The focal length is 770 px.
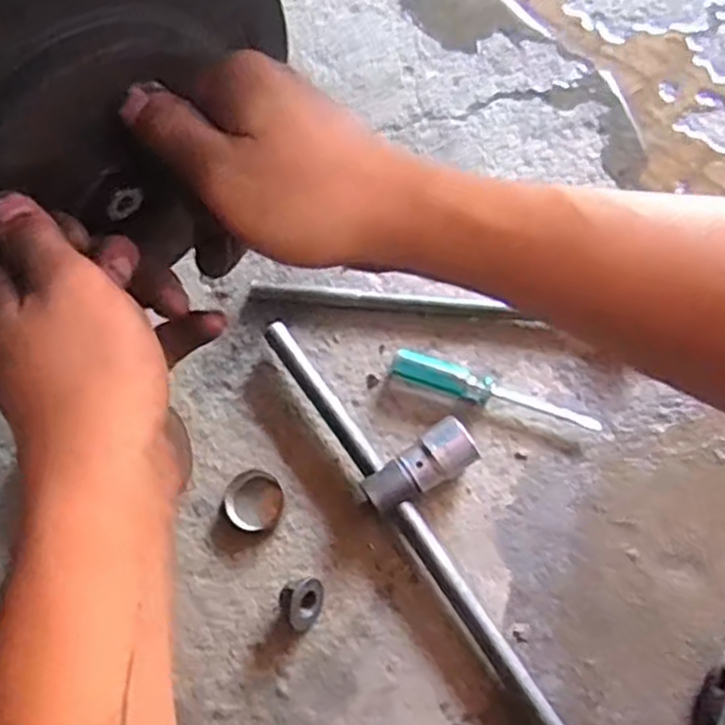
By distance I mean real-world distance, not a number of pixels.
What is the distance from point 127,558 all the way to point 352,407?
0.436 metres

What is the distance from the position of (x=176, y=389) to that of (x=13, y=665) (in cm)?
47.3

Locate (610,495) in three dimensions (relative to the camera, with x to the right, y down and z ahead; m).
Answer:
(0.210, 0.113, 0.652)

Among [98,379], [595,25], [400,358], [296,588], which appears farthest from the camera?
[595,25]

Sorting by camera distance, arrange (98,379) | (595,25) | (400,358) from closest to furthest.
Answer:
(98,379), (400,358), (595,25)

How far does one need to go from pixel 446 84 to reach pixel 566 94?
0.393ft

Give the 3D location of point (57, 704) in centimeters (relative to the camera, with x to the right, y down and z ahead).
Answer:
(-8.6, 9.6, 21.6)

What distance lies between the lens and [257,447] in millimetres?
669

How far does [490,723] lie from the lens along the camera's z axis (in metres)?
0.600

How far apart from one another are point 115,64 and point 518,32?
598mm

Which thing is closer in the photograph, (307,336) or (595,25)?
(307,336)

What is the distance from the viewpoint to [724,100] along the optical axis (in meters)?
0.763

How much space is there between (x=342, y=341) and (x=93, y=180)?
15.46 inches

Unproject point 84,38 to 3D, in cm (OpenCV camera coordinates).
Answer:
(-10.2, -11.9, 28.2)

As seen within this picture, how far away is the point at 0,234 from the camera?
27.9cm

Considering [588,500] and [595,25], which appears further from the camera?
[595,25]

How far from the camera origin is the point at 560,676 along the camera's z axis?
0.607m

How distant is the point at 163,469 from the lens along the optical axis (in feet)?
0.862

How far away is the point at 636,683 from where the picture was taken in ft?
1.982

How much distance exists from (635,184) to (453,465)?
1.124ft

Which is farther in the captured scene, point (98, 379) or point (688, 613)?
point (688, 613)

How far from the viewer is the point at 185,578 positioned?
63.4 cm

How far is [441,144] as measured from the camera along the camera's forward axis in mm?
750
